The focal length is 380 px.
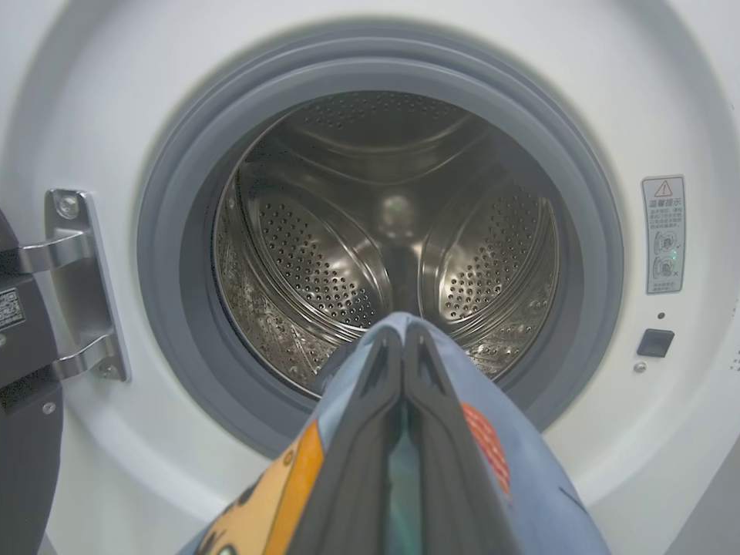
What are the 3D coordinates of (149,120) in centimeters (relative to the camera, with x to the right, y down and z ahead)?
(-12.4, -8.8, 21.8)

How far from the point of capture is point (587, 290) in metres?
0.250

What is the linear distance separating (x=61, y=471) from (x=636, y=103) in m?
0.477

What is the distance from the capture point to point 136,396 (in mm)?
296

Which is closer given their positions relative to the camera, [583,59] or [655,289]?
[583,59]

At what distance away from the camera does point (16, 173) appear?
225 millimetres

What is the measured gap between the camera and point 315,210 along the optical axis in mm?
574

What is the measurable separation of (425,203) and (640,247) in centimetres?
32.5

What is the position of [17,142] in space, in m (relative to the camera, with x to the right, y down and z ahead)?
(-0.195, -0.075, 0.216)

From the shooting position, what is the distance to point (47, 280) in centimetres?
24.3

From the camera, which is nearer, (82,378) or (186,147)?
(186,147)

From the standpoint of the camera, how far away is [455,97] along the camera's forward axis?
20.1cm

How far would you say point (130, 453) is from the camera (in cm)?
31.0

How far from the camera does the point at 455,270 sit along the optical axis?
59.1cm

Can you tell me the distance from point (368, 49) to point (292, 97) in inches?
1.89

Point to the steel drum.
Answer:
(321, 254)

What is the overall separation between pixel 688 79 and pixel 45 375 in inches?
16.40

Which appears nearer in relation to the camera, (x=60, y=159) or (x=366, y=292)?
(x=60, y=159)
